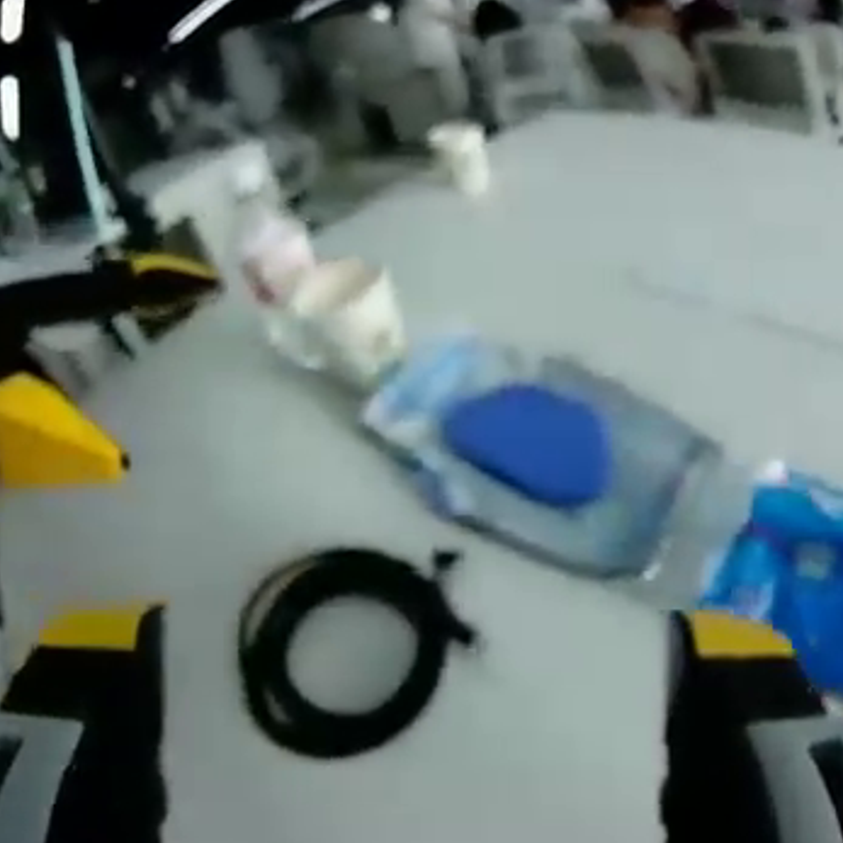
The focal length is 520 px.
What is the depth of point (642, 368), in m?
0.32
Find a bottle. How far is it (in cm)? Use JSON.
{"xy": [273, 249], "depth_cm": 36.8}
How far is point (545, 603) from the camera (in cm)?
22.2
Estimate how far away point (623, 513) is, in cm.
23.7
